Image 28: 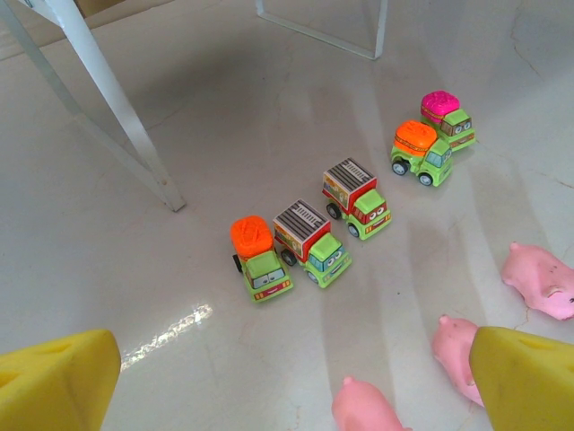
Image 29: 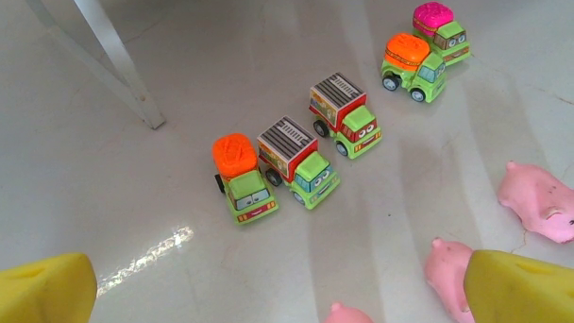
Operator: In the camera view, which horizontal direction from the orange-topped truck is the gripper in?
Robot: left
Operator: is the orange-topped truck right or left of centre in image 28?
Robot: right
